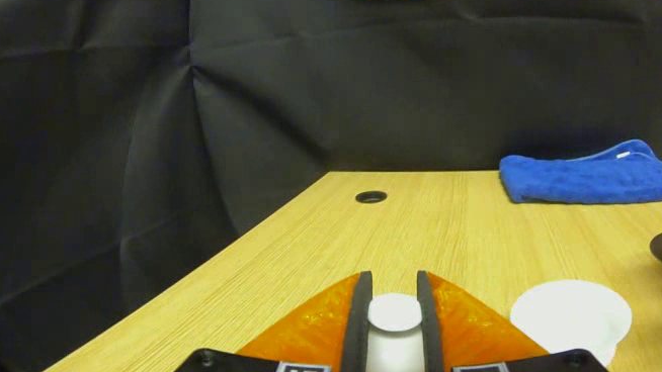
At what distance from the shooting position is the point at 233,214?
0.833m

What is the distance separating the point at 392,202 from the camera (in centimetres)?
55.4

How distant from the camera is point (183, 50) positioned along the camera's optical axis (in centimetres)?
62.3

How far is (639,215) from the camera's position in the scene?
0.316 meters

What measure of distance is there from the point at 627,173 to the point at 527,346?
0.545 meters

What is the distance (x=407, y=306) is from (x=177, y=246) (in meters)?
0.668

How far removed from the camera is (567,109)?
47.7 cm

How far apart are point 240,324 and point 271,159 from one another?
0.520 m

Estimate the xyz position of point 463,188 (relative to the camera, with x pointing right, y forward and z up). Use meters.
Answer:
(0.245, 0.569, -0.010)

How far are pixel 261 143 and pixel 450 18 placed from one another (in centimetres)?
50.5

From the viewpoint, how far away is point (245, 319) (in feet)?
0.943

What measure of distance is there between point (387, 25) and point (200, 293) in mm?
584

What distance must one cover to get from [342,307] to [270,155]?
65.3 cm

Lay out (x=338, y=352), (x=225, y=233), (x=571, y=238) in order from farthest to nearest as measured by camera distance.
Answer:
(x=225, y=233) > (x=571, y=238) > (x=338, y=352)

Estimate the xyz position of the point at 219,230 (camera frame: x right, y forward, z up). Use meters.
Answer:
(-0.290, 0.796, -0.136)

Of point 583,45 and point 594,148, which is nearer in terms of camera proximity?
point 583,45

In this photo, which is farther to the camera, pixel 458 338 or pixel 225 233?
pixel 225 233

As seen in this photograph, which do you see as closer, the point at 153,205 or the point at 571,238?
the point at 571,238

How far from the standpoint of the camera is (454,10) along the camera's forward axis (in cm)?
47.4

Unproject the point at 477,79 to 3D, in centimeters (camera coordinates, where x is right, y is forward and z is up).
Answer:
(27.0, 52.9, 22.5)

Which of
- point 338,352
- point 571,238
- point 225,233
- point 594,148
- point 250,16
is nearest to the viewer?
point 338,352

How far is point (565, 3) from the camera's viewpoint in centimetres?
37.1

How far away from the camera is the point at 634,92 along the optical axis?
1.236ft
